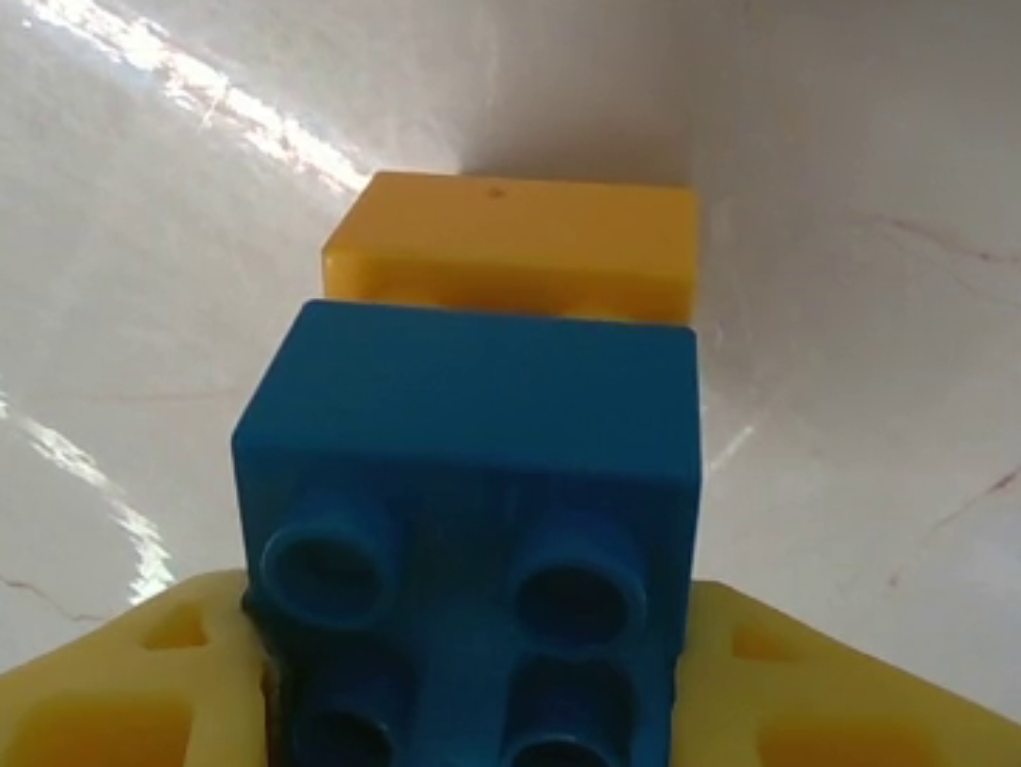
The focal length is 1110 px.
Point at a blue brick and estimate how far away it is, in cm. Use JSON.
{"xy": [472, 486], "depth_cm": 7.2}
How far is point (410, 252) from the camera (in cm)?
9.7
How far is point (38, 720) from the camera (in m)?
0.070
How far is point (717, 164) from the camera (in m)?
0.144
